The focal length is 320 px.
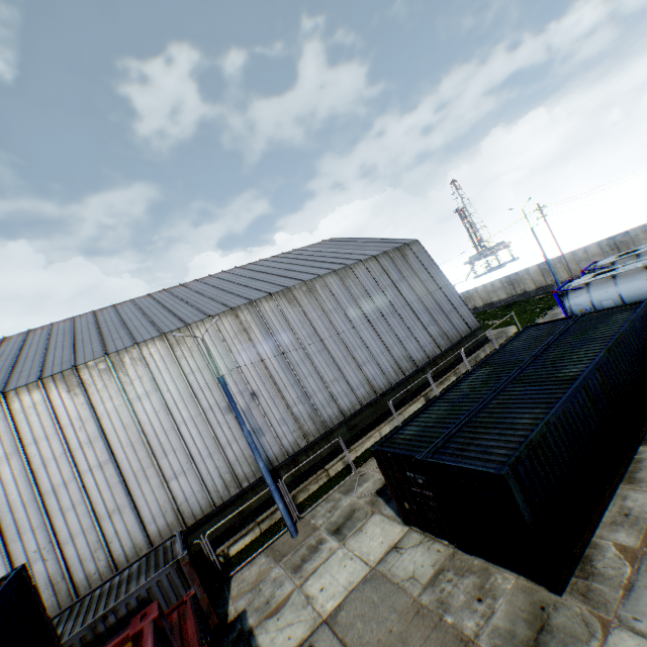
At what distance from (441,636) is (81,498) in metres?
15.2

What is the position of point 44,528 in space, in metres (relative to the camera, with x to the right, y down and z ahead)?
(-11.74, 8.63, 13.63)

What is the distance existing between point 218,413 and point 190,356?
373cm

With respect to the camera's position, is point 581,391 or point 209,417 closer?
point 581,391

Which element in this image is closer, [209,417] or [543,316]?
[209,417]

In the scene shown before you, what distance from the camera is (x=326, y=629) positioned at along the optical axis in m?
9.19

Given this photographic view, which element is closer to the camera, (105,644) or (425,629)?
(105,644)

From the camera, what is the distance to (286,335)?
70.2ft

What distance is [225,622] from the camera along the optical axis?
11.2 meters

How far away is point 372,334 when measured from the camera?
940 inches

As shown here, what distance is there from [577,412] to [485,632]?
606cm

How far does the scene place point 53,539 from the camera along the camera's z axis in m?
13.6

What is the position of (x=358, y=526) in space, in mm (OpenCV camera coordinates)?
(1394, 8101, 12930)

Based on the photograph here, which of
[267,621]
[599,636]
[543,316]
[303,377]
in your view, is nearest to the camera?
[599,636]

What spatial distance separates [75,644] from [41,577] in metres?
5.96

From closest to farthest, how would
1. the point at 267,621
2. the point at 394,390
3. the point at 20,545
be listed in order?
the point at 267,621
the point at 20,545
the point at 394,390

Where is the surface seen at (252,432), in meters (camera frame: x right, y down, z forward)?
(-3.99, 6.08, 18.09)

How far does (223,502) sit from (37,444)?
348 inches

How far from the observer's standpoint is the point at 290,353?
21.0m

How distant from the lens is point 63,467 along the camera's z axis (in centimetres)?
1467

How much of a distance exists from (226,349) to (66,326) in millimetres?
14196

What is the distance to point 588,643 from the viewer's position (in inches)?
247

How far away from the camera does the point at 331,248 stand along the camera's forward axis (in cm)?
3412
